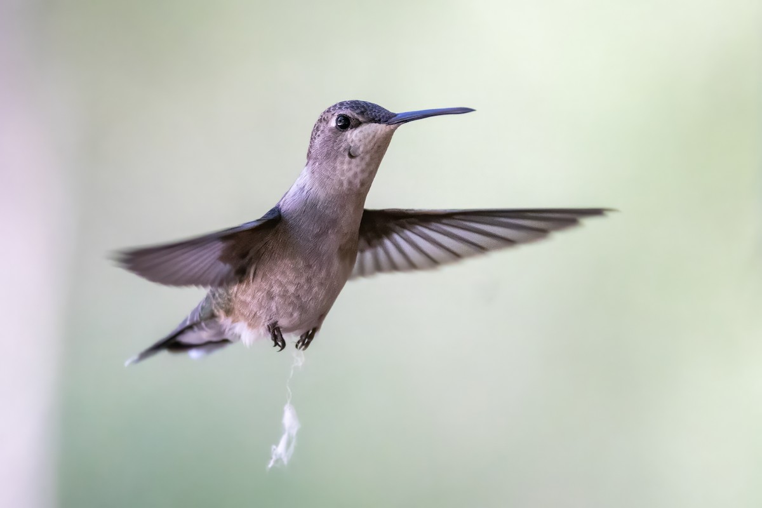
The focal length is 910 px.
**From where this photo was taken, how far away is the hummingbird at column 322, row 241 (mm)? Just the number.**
156

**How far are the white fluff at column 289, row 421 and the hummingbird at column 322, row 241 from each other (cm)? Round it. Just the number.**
3

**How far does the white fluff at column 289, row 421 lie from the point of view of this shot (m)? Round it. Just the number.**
0.16

